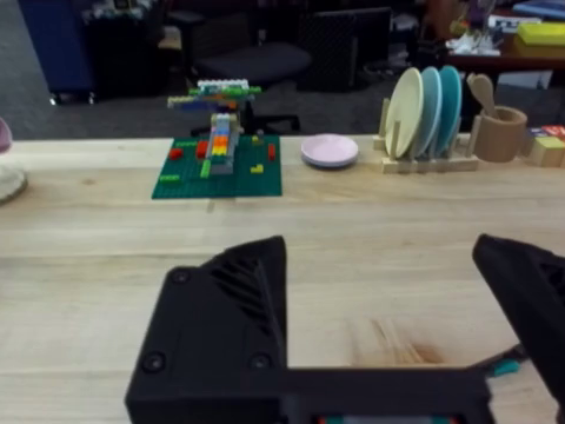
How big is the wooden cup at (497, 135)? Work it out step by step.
Physical size ≈ 8.1 cm
Endpoints: (492, 162), (503, 107)
Size in the image = √((503 − 492)² + (162 − 107)²) = 56 px
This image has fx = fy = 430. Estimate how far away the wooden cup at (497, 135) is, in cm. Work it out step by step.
Depth = focal length × physical size / size in the image = 430 × 8.1 / 56 = 62.2 cm
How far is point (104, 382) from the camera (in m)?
0.327
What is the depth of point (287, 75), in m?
2.138
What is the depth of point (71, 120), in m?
2.920
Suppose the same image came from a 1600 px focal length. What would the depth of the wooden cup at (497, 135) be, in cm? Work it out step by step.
Depth = focal length × physical size / size in the image = 1600 × 8.1 / 56 = 231.4 cm
